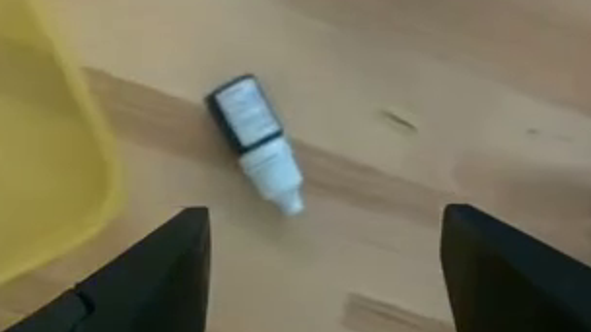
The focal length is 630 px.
Q: What depth would a depth sensor at the camera report for the tiny white bottle at (251,142)?
A: 20.9 centimetres.
Q: What depth would a depth sensor at the camera report for point (312,290)?
A: 23.0 centimetres.
Q: What depth would a depth sensor at the camera report for point (473,134)?
A: 23.4 centimetres.
Q: What depth would a depth sensor at the camera report for point (444,49)?
A: 23.3 centimetres.
Q: What depth would a depth sensor at the camera report for point (286,39)?
A: 22.9 centimetres.
Q: What depth would a depth sensor at the camera report for point (376,55)?
A: 23.2 centimetres.
Q: How far off is point (107,226) from whoever took this picture?
A: 22.3 centimetres.
Q: Check whether the distance from the camera to point (556,323) is below 20 centimetres. Reply YES or NO.
A: YES.
